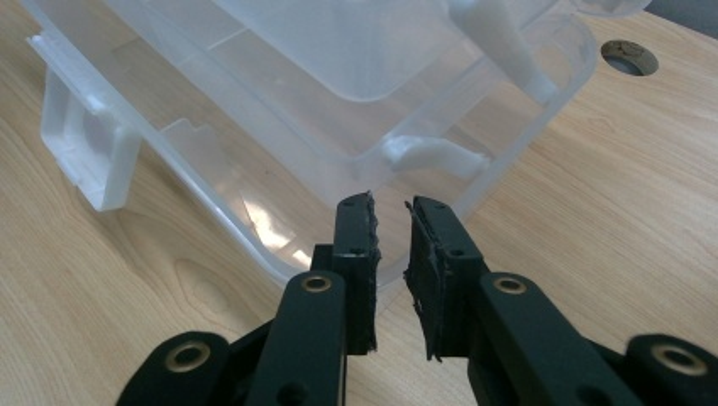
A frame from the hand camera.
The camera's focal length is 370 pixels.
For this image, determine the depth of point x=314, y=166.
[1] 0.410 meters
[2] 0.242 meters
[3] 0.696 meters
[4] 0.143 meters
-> [2] 0.242 meters
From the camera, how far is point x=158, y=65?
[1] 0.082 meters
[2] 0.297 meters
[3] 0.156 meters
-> [2] 0.297 meters
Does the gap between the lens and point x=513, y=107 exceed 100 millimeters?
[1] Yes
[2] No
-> [1] Yes
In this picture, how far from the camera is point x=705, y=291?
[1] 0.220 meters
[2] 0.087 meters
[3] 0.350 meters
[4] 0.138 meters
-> [1] 0.220 meters
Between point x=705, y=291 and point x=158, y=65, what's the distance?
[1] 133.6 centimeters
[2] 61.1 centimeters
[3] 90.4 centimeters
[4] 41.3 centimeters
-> [4] 41.3 centimeters
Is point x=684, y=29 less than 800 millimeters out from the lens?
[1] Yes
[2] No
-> [1] Yes
